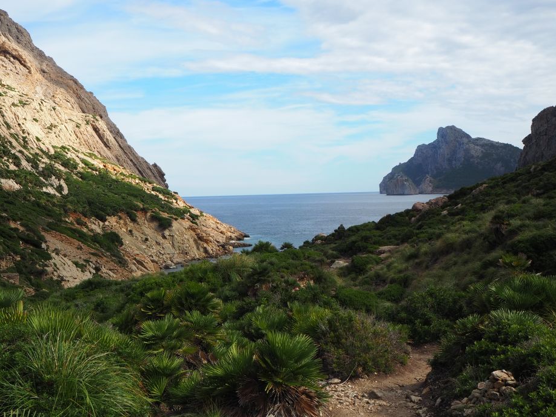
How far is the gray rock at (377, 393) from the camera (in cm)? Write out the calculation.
Edges: (367, 396), (385, 396)
Physical size ≈ 32.5 cm
Size in the image = 385 - 367 = 18 px
Focal length ≈ 420 px
Depth = focal length · physical size / size in the image = 420 · 32.5 / 18 = 758.3 cm
